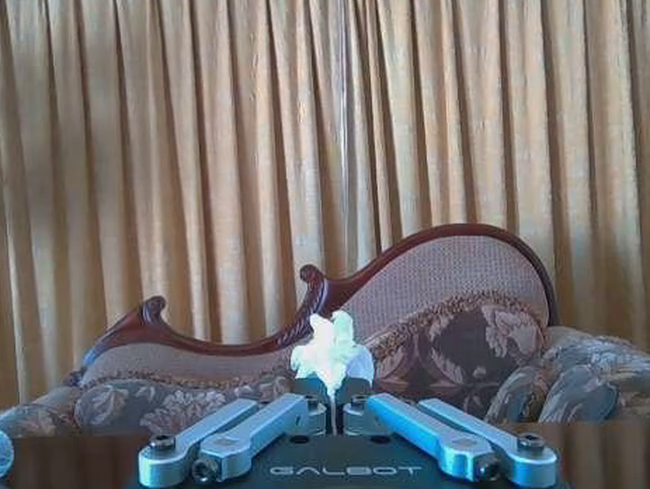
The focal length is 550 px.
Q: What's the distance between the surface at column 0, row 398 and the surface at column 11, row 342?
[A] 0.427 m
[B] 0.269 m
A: B
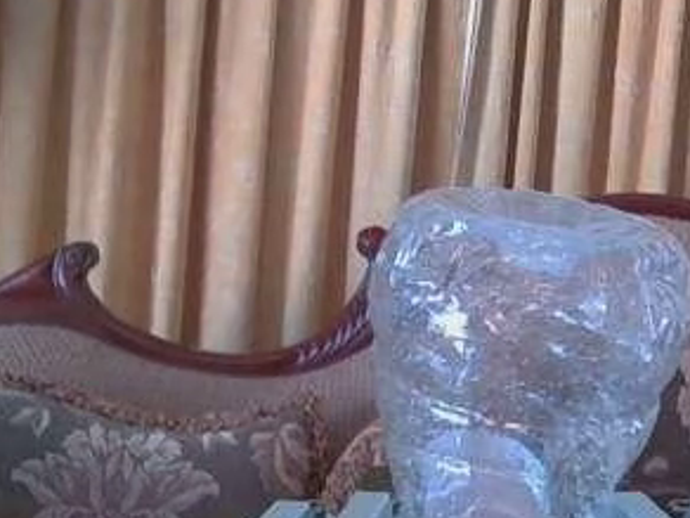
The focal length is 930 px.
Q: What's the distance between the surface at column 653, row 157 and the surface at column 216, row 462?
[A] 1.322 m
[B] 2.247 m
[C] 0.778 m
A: A
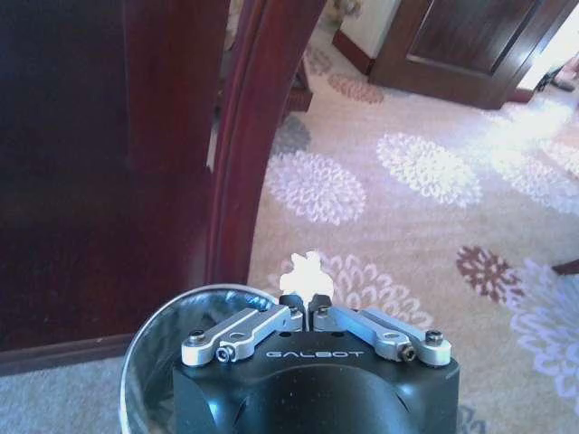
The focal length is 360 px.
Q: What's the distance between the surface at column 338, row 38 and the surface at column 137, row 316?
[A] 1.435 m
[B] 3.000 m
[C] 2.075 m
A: C
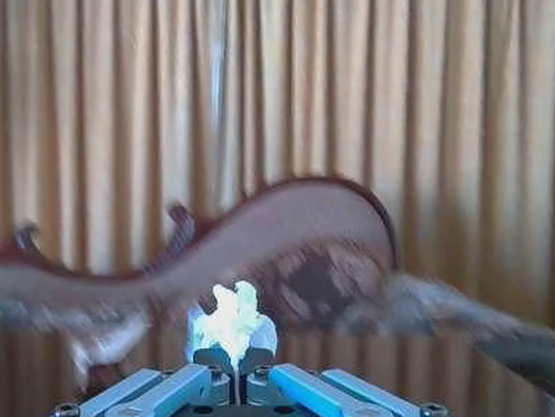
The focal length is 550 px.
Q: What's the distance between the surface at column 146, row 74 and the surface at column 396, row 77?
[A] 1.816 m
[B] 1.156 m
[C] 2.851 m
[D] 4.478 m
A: B
